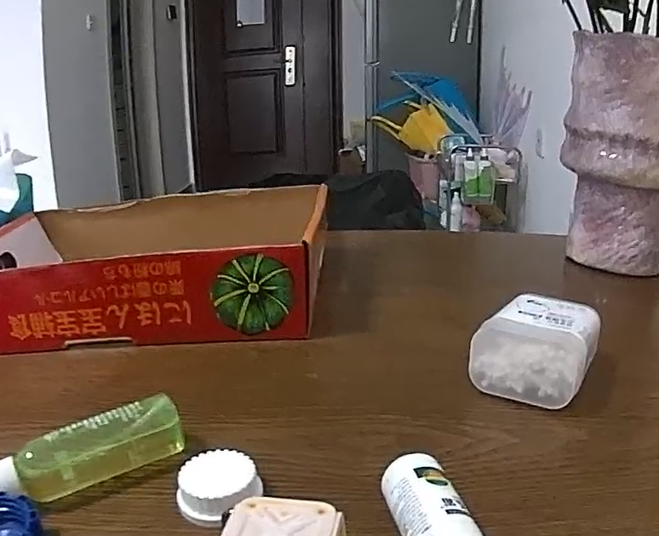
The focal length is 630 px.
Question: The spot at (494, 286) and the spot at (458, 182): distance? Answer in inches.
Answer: 63.7

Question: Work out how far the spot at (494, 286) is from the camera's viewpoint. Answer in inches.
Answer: 22.2

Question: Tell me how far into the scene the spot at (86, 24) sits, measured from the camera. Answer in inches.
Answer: 123.5

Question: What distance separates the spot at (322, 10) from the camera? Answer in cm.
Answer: 467.4

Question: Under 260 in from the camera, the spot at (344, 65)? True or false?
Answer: True.

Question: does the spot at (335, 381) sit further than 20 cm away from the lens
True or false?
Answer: True.

